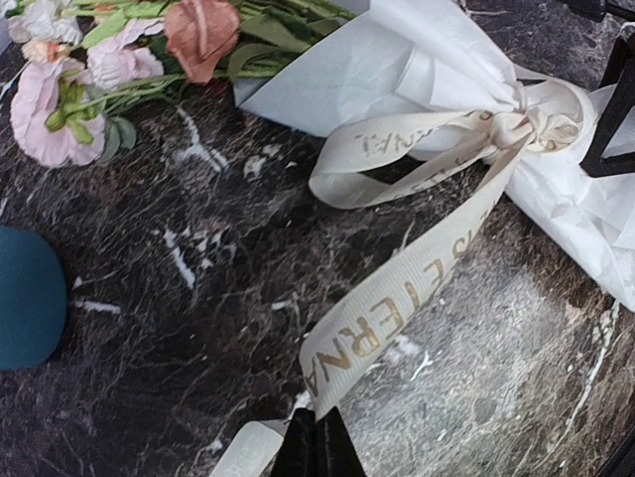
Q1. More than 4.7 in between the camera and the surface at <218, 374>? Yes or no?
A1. Yes

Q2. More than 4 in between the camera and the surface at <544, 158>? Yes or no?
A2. Yes

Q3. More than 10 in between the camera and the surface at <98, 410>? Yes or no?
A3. No

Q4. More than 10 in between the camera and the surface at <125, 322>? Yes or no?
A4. No

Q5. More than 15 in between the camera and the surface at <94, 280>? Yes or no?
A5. No

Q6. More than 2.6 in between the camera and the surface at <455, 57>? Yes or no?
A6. Yes

